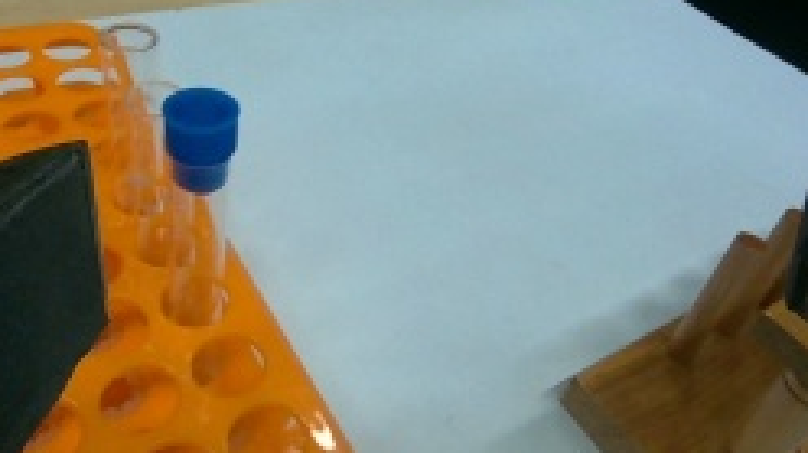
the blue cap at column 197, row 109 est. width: 14 mm
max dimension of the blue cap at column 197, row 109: 23 mm
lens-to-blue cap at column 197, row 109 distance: 151 mm
